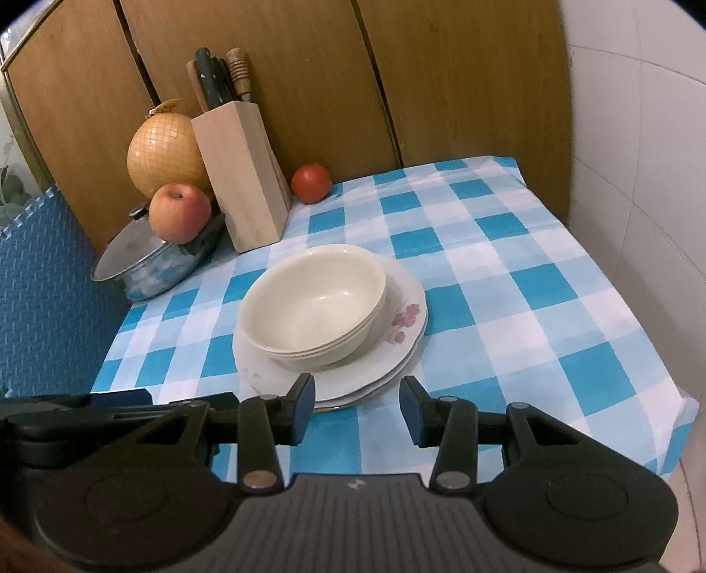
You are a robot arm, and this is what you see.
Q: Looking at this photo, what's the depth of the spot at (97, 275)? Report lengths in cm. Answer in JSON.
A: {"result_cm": 43.3}
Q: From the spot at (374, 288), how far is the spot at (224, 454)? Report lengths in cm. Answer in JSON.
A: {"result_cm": 18.5}
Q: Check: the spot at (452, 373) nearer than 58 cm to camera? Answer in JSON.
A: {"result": true}
